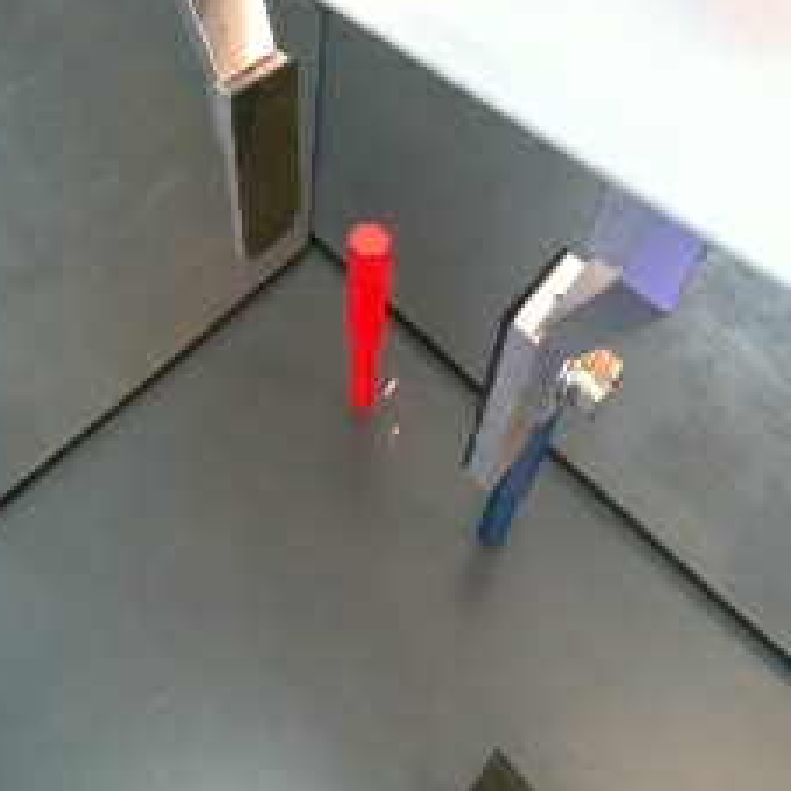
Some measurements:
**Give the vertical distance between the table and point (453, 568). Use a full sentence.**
Measured up from the table, point (453, 568) is at 0.000 metres.

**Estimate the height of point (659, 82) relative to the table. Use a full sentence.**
Measured up from the table, point (659, 82) is at 0.254 metres.

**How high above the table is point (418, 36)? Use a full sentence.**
Relative to the table, the height of point (418, 36) is 0.248 metres.

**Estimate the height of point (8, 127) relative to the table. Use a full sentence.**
Point (8, 127) is 0.111 metres above the table.

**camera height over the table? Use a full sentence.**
The lens's height over the table is 0.287 metres.

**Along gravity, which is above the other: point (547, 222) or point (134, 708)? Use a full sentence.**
Of point (547, 222) and point (134, 708), point (547, 222) is higher.

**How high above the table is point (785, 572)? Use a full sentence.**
Relative to the table, the height of point (785, 572) is 0.028 metres.

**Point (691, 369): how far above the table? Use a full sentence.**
Measured up from the table, point (691, 369) is at 0.059 metres.

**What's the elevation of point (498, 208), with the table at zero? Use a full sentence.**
Measured up from the table, point (498, 208) is at 0.065 metres.

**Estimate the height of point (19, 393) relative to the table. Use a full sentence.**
Point (19, 393) is 0.034 metres above the table.

